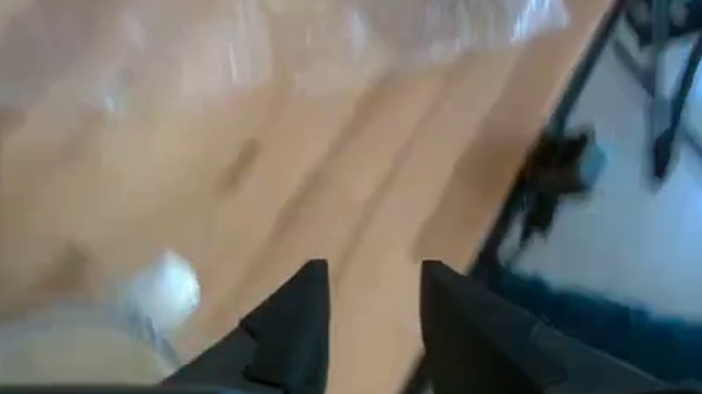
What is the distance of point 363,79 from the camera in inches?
13.45

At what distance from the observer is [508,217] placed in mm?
394

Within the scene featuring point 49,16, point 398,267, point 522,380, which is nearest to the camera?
point 522,380

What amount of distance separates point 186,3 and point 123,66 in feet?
0.173

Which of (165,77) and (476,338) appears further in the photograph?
(165,77)

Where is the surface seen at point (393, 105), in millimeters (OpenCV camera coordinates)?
(29, -63, 352)

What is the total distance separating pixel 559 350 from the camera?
6.8 cm

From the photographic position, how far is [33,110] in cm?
25.4

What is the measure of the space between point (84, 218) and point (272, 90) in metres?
0.131

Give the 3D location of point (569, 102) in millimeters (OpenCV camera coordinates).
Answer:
(182, -79, 431)

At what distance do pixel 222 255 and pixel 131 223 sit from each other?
0.176 ft

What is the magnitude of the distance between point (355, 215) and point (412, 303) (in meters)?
0.075

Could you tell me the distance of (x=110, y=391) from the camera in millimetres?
38

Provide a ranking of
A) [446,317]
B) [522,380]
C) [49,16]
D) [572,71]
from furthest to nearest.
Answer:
[572,71] > [49,16] > [446,317] > [522,380]

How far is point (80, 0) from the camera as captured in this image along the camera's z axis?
0.870 ft

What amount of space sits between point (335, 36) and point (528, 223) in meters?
0.192

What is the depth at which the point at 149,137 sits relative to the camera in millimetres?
279

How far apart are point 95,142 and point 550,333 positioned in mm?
259

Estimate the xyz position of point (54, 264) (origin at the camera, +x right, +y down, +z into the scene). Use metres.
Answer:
(-0.154, 0.035, 0.256)

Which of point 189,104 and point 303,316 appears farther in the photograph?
point 189,104

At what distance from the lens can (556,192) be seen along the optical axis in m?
0.364

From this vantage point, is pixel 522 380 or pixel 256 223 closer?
pixel 522 380

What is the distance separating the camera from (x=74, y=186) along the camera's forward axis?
0.857 feet
